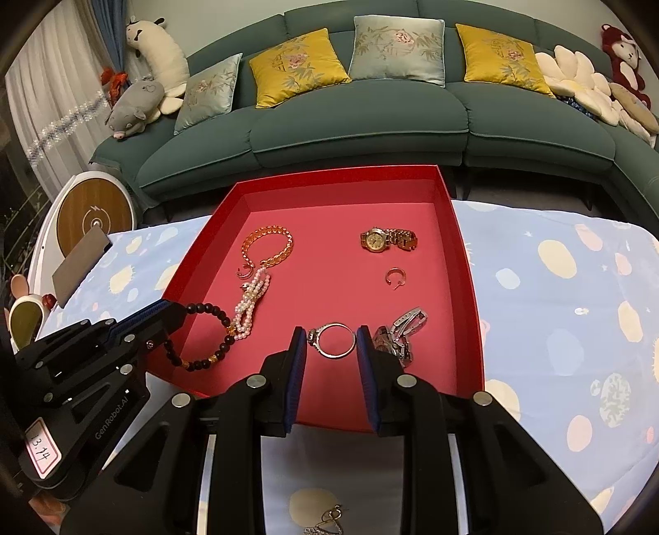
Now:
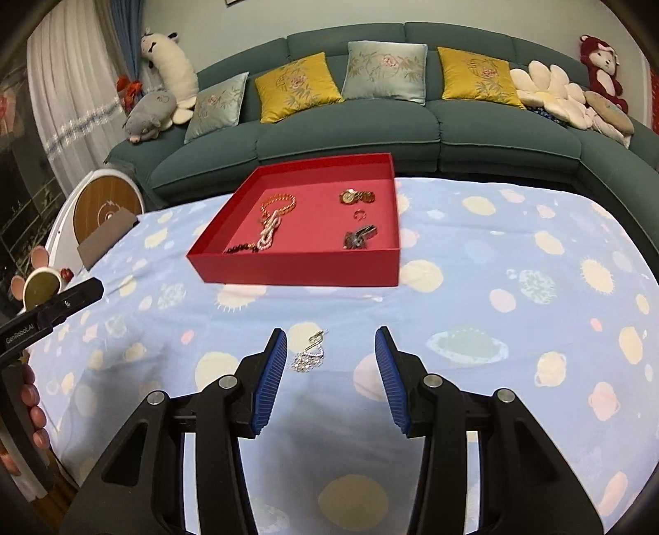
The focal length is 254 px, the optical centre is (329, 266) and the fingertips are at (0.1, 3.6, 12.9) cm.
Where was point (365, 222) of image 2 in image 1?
[404, 293]
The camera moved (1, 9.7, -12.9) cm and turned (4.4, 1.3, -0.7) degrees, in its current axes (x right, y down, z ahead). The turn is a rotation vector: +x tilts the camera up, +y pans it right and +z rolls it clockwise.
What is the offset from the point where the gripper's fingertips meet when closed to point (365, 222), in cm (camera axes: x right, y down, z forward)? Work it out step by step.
Same point in image 1: (404, 293)
Lens distortion: small
With the camera's turn undone = (404, 293) rotated by (-4.4, -1.3, 0.7) degrees = (398, 314)
Parallax in y = 314 - 222 = 92 px
Pixels from centre = 314 - 266 = 48 px
Depth = (focal length × move down - pixels from centre × move ahead) / parallax = (254 × 9.7 - 48 × (-12.9)) / 92 = (2463.8 - (-619.2)) / 92 = 3083 / 92 = 33.5 cm
Right of the camera ≈ 4.7 cm
Down from the camera ≈ -6.0 cm
From the fingertips = (right, down, depth) - fingertips = (4.7, -6.0, 33.5) - (0.1, 3.6, 12.9) = (4.6, -9.6, 20.6) cm
Between the fingers? no
